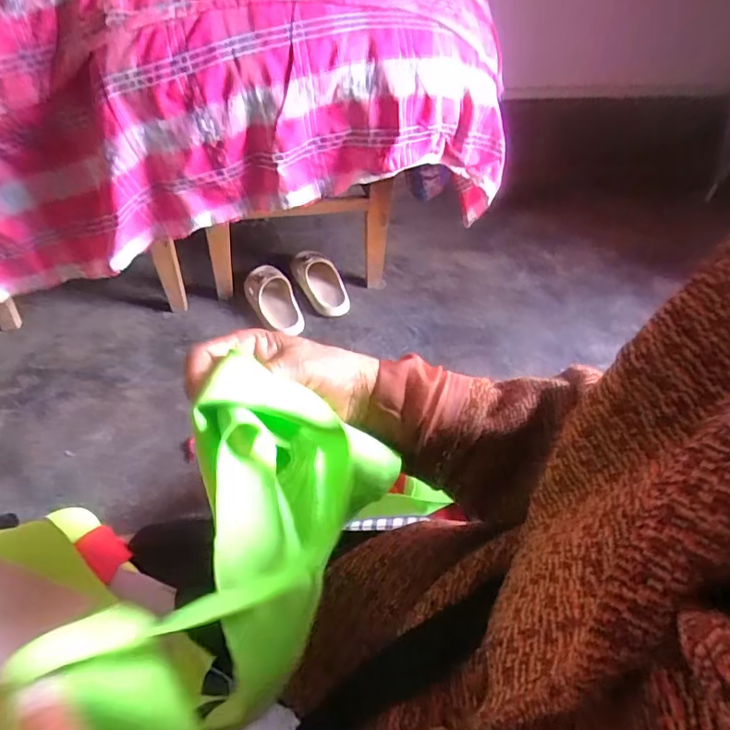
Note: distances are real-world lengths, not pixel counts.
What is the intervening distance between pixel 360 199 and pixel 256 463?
91.0 cm

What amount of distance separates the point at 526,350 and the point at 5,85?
102.8cm

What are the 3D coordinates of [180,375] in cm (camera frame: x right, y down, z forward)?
(-36.6, 2.1, 109.7)

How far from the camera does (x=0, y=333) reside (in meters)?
1.132

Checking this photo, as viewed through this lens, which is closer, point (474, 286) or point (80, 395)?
point (80, 395)

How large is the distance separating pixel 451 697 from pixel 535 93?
1524 millimetres

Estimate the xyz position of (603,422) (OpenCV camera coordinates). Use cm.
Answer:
(12.5, 3.0, 28.9)

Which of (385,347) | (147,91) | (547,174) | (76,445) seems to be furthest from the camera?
(547,174)

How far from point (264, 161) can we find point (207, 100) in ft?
0.395

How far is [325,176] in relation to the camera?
36.75 inches

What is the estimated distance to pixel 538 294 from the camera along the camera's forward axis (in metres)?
1.309

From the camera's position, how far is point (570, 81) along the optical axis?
153.8cm

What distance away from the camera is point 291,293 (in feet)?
4.022

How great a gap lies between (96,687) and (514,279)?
126.1 centimetres

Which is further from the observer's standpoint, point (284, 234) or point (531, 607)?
point (284, 234)

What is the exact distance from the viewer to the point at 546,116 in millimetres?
1535

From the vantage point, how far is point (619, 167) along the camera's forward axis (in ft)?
5.756

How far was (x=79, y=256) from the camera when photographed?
1.018 m

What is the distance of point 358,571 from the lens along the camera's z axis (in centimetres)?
42.1

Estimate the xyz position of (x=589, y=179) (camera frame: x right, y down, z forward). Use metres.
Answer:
(0.701, -0.580, 1.728)

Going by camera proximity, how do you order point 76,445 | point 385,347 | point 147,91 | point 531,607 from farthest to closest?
point 385,347 → point 76,445 → point 147,91 → point 531,607

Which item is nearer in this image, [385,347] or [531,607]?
[531,607]

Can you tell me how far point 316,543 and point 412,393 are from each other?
124 mm
